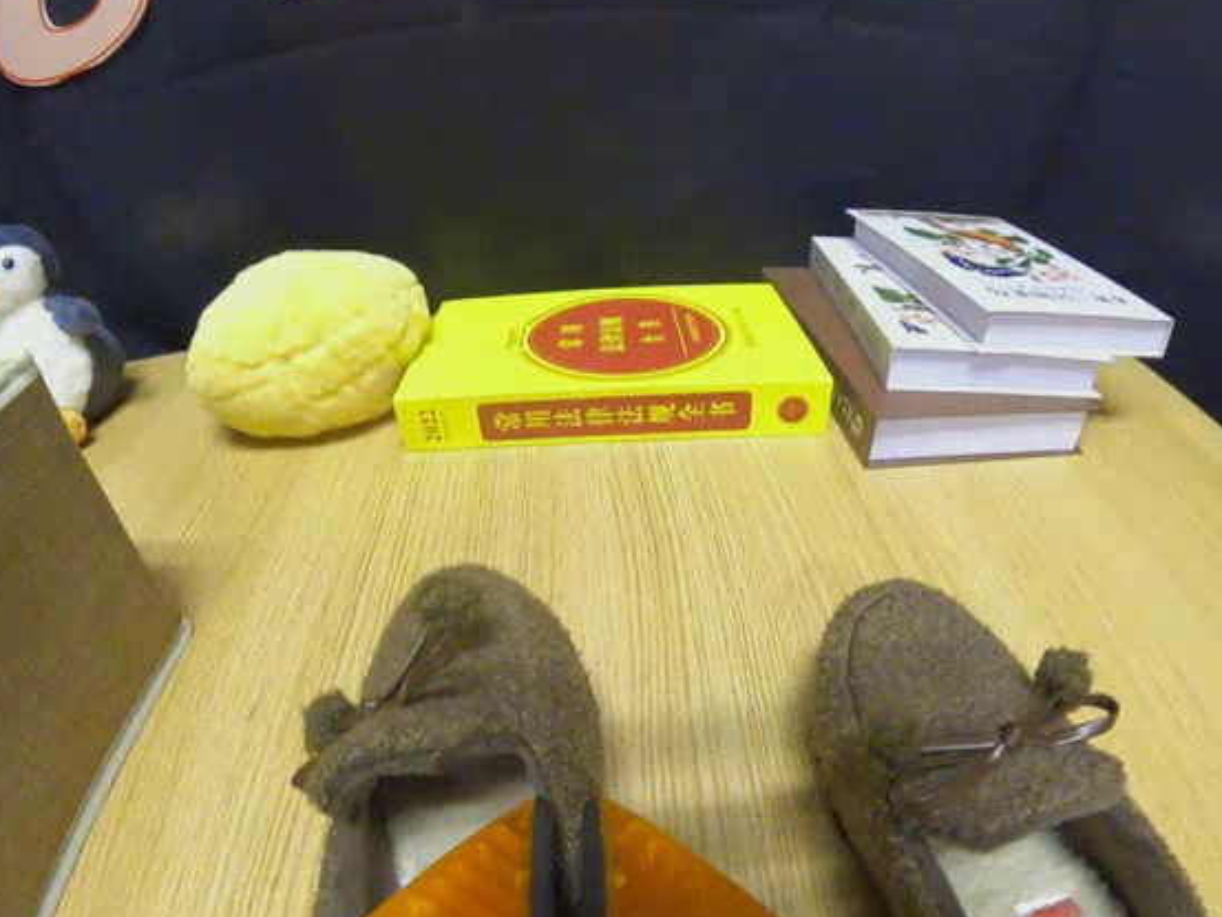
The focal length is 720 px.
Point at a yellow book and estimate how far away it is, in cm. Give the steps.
Pixel: (613, 365)
Edge pixels: (407, 374), (816, 355)
Size in pixels = √((816 − 407)² + (374 − 355)²) = 409 px
Real size ≈ 25.1 cm
Depth = focal length × real size / size in pixels = 720 × 25.1 / 409 = 44.2 cm
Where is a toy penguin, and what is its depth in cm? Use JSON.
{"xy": [27, 312], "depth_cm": 42.9}
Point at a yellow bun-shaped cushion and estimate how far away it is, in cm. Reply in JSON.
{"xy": [308, 341], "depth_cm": 39.1}
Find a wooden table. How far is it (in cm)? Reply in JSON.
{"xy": [683, 571], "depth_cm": 32.9}
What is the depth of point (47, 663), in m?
0.21
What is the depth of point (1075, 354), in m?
0.34
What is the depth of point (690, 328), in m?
0.46
